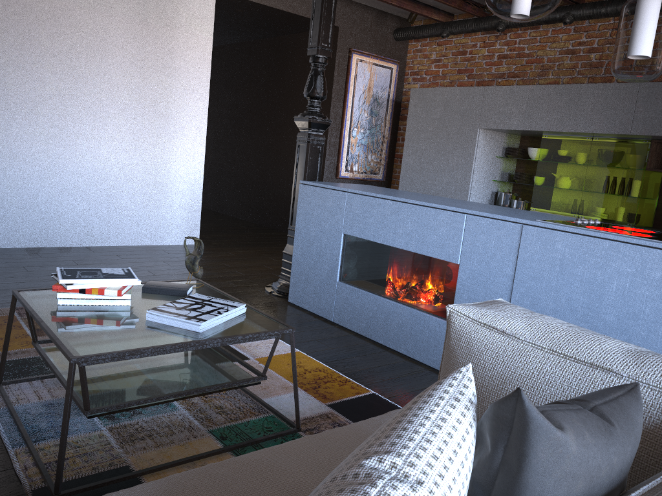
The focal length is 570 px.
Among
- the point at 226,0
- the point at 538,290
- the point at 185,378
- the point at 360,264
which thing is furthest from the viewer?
the point at 226,0

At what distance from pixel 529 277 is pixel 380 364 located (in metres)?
0.89

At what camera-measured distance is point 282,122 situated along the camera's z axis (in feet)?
23.6

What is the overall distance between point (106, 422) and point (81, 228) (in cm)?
338

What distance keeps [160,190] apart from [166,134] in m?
0.53

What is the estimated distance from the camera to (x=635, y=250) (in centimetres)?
215

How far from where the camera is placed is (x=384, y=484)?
596mm

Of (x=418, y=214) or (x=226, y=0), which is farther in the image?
(x=226, y=0)

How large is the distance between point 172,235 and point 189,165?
27.4 inches

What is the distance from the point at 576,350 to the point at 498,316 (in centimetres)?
24

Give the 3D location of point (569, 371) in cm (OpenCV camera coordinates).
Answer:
(55, 28, 133)

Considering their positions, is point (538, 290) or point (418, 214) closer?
point (538, 290)

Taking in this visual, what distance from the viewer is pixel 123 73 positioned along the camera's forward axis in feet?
16.3

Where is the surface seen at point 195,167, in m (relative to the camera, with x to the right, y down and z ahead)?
(-1.32, -0.82, 5.58)

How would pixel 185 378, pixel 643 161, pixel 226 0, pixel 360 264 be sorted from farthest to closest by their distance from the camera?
1. pixel 226 0
2. pixel 643 161
3. pixel 360 264
4. pixel 185 378

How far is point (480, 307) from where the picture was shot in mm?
1627

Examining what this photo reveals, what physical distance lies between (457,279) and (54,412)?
183cm

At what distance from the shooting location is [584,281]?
2308mm

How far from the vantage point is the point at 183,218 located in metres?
5.61

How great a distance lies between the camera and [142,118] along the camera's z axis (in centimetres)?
516

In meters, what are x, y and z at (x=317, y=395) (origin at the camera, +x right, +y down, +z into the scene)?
(-0.06, 0.62, 2.46)

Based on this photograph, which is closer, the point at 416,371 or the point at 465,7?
the point at 416,371

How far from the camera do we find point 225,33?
7.40 m
